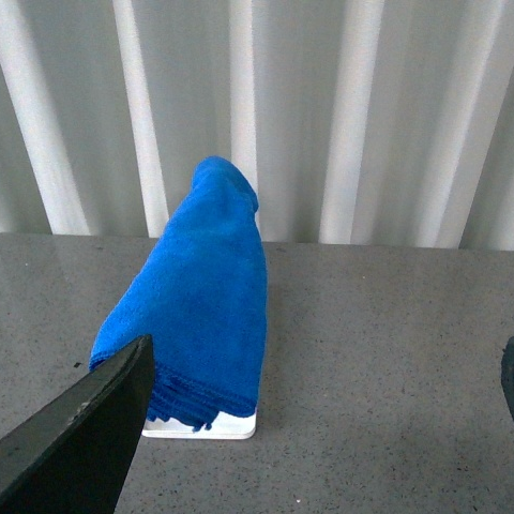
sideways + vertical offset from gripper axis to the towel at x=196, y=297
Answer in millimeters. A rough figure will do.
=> 75 left; 112 down
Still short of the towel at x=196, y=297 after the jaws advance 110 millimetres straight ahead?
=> Yes.
